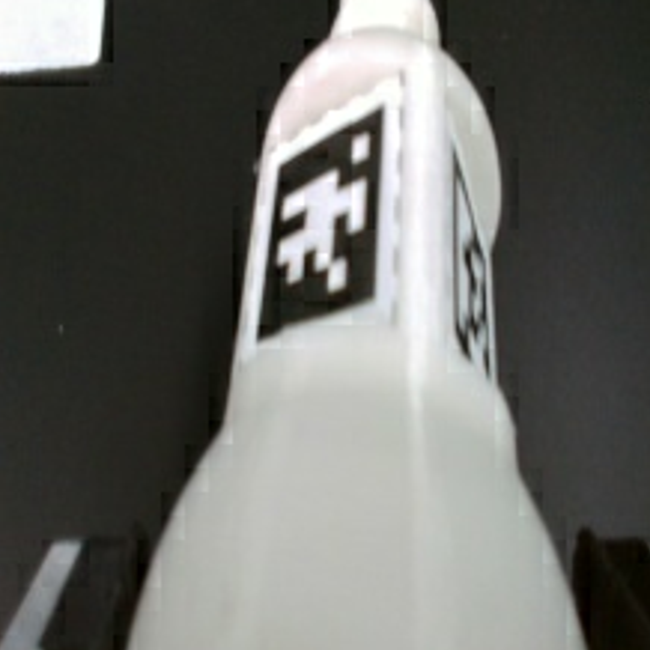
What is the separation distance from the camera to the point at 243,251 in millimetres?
115

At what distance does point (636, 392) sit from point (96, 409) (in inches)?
4.72

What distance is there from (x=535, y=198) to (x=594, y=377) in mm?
28

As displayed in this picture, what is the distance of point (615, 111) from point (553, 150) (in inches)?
0.72

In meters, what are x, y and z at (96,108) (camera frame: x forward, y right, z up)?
(0.126, -0.060, 0.032)

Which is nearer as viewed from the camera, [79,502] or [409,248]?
[409,248]

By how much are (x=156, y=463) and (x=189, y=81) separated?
0.058 m

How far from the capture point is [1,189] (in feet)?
0.398

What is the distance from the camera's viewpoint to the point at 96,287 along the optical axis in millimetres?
114

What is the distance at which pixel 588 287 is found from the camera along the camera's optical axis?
0.358 feet

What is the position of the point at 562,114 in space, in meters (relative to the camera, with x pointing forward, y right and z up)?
(0.120, 0.061, 0.030)

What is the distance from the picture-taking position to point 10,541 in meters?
0.101

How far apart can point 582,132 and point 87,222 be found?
4.91 inches

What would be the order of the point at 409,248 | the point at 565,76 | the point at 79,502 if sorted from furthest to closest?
1. the point at 565,76
2. the point at 79,502
3. the point at 409,248

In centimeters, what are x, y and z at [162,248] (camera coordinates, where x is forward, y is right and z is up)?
(11.6, -4.0, 1.0)

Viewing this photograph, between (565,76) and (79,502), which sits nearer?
(79,502)

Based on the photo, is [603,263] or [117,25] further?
[117,25]

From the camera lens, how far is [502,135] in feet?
0.391

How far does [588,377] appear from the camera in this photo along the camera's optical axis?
0.104m

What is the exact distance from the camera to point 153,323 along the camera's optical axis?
0.111m

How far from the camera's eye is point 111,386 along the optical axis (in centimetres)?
10.8

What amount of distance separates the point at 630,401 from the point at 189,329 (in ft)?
0.327

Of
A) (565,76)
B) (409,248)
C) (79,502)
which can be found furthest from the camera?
(565,76)
